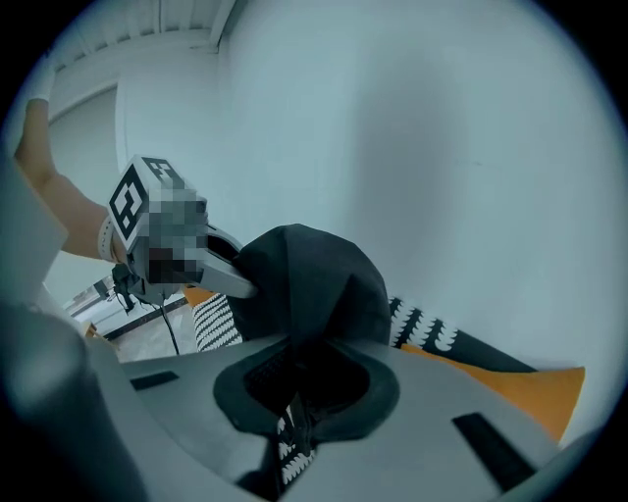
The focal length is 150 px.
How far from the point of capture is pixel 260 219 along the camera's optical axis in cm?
99.8

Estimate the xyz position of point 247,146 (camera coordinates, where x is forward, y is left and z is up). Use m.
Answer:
(0.789, 0.428, 0.689)

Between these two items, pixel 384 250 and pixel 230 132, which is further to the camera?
pixel 230 132

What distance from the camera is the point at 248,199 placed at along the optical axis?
3.382ft

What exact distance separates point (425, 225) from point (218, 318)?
0.942m

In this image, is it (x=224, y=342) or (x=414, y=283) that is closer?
(x=414, y=283)

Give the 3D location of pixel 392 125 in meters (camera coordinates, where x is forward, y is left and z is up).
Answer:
(0.243, -0.173, 0.280)

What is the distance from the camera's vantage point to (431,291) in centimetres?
31.2

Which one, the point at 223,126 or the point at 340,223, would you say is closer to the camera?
the point at 340,223

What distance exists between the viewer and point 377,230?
0.385 meters

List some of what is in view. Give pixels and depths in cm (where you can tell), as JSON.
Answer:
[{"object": "pale wall", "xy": [412, 128], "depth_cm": 21.8}, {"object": "backpack", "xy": [316, 280]}]

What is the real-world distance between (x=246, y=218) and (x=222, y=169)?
0.516 meters

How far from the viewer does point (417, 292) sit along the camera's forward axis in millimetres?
345

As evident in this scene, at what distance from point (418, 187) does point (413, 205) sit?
4.1 centimetres

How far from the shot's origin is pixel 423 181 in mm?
251

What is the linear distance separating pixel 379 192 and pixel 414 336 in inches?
15.05

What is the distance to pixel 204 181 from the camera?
3.382ft

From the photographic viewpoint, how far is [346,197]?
42.2cm
